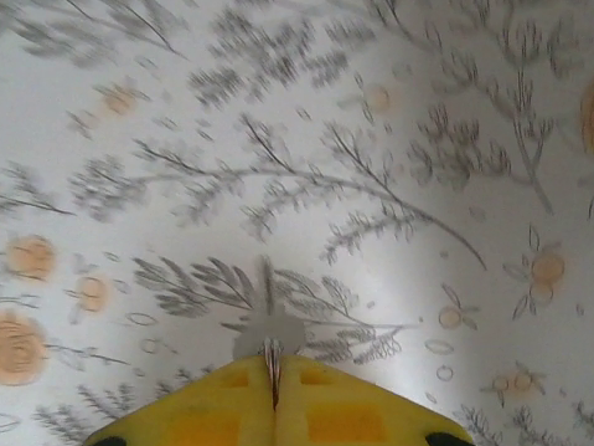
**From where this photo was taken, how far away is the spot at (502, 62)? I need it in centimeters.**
Estimated at 18.2 centimeters.

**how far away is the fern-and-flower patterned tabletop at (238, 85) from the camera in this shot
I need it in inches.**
Roughly 7.0 inches from the viewpoint.

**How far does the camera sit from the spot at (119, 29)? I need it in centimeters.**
I'd estimate 17.1 centimeters.

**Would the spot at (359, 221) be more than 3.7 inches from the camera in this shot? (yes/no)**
yes

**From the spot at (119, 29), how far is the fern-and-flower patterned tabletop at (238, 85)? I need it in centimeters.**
Best guess: 4.8 centimeters.

